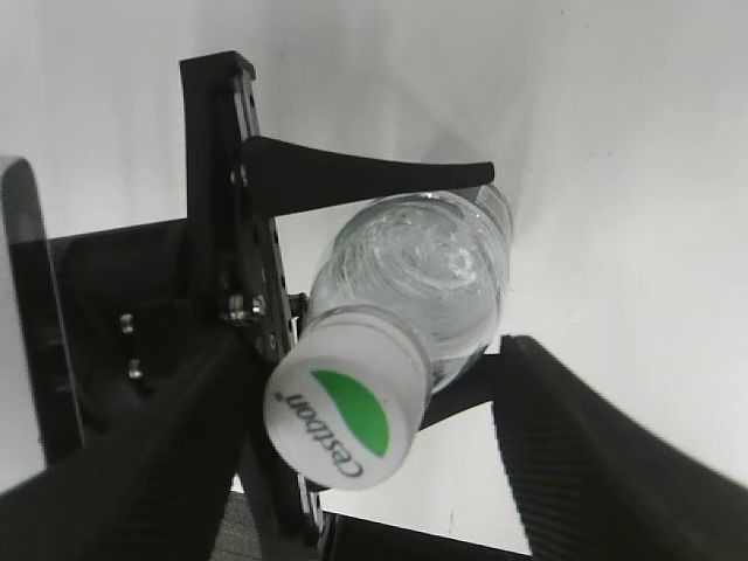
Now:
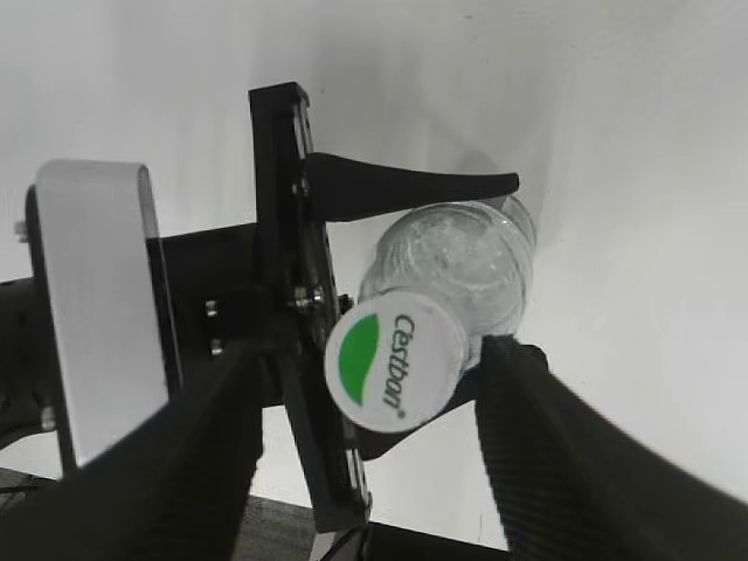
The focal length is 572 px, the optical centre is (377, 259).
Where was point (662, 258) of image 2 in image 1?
[648, 249]
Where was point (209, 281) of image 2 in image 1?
[126, 291]
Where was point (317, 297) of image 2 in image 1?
[255, 308]
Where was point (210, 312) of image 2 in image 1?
[126, 328]
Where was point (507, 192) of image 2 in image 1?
[481, 183]
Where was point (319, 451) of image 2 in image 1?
[264, 479]
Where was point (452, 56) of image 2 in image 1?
[424, 22]
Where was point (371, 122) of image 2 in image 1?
[334, 95]
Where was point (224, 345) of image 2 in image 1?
[145, 367]
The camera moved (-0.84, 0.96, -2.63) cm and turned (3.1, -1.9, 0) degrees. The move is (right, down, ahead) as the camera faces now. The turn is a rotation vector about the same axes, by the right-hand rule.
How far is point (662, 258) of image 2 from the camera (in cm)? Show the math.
Same point in image 1: (648, 249)
Lens distortion: small
Without the rotation = (648, 249) rotated by (-3.1, 1.9, 0) degrees = (672, 280)
Parallax in y = 280 - 258 = 22 px
Pixels from centre = 280 - 259 = 21 px
Depth = (focal length × move down - pixels from centre × move ahead) / parallax = (572 × 0.96 - 21 × (-2.63)) / 22 = (549.12 - (-55.23)) / 22 = 604.35 / 22 = 27.5 cm
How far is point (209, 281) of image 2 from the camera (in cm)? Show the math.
Same point in image 1: (126, 291)
Lens distortion: small
Without the rotation = (126, 291) rotated by (-3.1, 1.9, 0) degrees = (147, 322)
Parallax in x = 147 - 209 = -62 px
Pixels from centre = 147 - 377 = -230 px
Depth = (focal length × move right - pixels from centre × move ahead) / parallax = (572 × (-0.84) - (-230) × (-2.63)) / (-62) = (-480.48 - 604.9) / (-62) = -1085.38 / (-62) = 17.5 cm
